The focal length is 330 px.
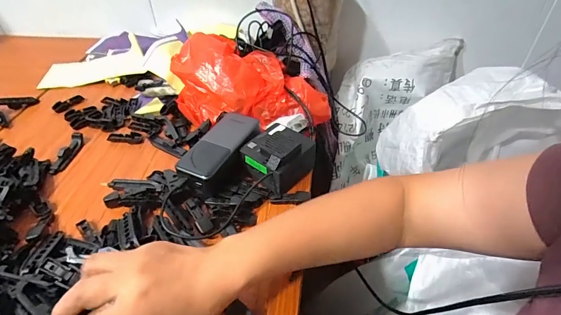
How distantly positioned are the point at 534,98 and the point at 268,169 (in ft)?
1.21

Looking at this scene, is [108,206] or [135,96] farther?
[135,96]

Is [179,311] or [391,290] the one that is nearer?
[179,311]

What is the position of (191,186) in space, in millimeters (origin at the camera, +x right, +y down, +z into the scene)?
(-111, 36, 418)

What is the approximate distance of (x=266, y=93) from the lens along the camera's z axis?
51.3 cm

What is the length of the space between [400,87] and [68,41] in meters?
0.79

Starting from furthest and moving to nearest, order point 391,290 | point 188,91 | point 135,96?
point 391,290
point 135,96
point 188,91

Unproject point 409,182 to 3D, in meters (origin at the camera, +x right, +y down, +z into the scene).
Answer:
(0.127, 0.024, 0.332)

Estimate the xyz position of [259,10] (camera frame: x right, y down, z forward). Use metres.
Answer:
(-0.038, -0.262, 0.596)

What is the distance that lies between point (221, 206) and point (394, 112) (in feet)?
1.52

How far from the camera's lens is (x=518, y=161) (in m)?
0.27

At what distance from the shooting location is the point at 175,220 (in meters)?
0.40

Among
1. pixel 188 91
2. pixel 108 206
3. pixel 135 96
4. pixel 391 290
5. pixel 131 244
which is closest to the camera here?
pixel 131 244

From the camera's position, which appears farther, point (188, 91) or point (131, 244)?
point (188, 91)

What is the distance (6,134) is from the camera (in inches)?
21.29

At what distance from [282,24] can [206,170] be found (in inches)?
12.67

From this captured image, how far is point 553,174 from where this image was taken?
9.04 inches

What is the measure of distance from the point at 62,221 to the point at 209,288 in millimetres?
262

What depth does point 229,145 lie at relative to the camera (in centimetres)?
43.3

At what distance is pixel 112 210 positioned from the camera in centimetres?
41.4

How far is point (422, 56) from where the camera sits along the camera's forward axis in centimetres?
68.9

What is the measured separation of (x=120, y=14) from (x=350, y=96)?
2.024 feet

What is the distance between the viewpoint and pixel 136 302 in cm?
22.9
